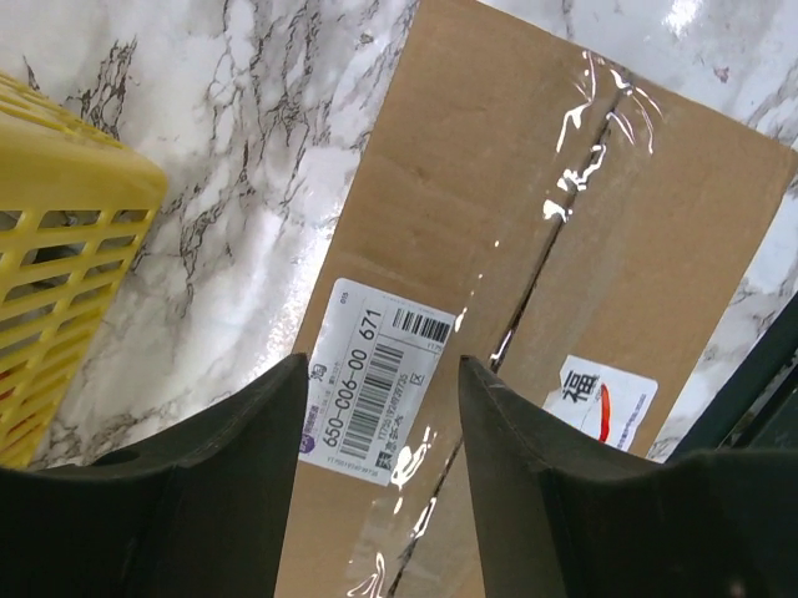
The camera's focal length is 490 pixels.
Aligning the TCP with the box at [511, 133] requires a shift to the right.
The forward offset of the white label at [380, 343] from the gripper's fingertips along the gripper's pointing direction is 2.4cm.
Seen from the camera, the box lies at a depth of 16.6cm.
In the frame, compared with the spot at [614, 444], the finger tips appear higher.
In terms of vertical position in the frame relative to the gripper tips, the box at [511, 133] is further up.
